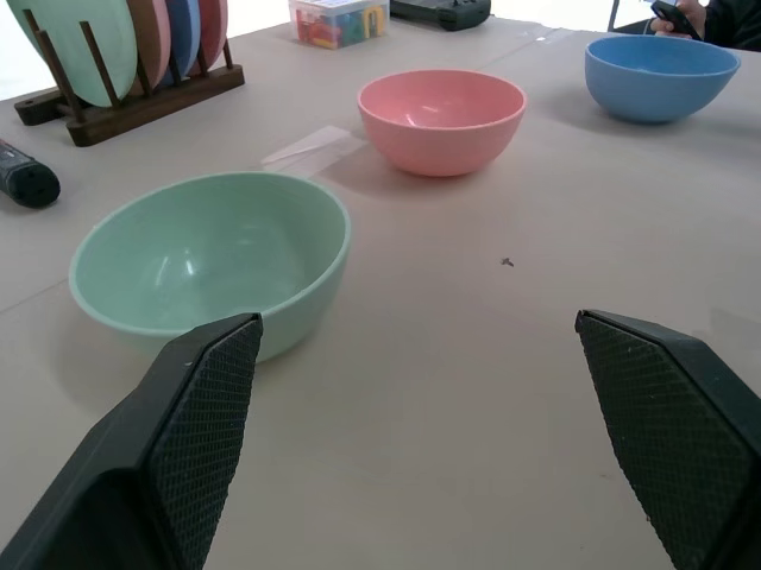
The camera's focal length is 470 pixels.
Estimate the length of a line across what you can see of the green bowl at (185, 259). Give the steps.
True span ≈ 13.1 cm
Edges: (77, 248), (341, 275)
Span in the image = √((341 − 77)² + (275 − 248)²) = 265 px
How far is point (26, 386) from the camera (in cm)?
23.3
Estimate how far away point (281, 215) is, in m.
0.281
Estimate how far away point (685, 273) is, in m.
0.280
